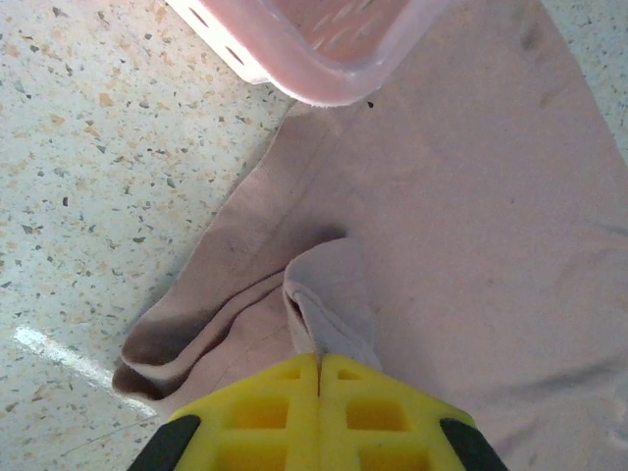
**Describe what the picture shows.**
Yellow gripper fingers are at a fold of a dusky pink cloth lying on a speckled surface, with part of a pink plastic basket at the top.

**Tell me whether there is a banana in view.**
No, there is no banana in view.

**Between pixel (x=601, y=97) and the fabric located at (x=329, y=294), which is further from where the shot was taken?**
Pixel (x=601, y=97).

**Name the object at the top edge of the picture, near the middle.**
It is a pink plastic basket with holes in it.

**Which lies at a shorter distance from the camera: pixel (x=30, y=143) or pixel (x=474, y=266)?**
Pixel (x=30, y=143).

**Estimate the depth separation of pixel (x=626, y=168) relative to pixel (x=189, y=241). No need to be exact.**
104 millimetres.

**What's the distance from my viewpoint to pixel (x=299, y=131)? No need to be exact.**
164 millimetres.

